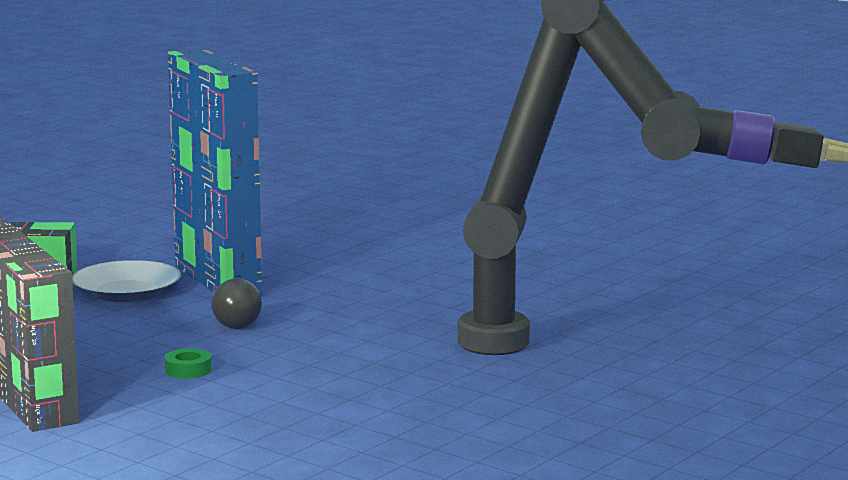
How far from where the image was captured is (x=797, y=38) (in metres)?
4.620

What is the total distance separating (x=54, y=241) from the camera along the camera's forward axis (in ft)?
9.050

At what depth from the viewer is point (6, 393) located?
232.4 centimetres

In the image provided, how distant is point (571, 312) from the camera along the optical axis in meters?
2.669

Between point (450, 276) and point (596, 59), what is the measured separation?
1.784ft

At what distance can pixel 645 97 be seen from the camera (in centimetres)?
236.9

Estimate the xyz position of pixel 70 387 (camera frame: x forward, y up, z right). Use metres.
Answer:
(2.260, -0.170, -0.407)

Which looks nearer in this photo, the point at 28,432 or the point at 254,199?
the point at 28,432

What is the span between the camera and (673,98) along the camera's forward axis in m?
2.374

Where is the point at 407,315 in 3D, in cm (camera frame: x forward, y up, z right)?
(265.6, -10.2, -2.2)

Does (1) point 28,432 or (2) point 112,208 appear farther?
(2) point 112,208

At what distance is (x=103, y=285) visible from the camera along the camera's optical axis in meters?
2.767

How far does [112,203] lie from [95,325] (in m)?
0.617

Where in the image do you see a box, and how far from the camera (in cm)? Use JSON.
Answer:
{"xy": [215, 168], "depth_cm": 267.8}

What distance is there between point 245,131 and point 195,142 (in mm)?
108

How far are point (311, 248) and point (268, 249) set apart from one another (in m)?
0.065

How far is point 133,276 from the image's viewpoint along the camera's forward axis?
2797 millimetres

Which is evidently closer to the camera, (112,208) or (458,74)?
(112,208)
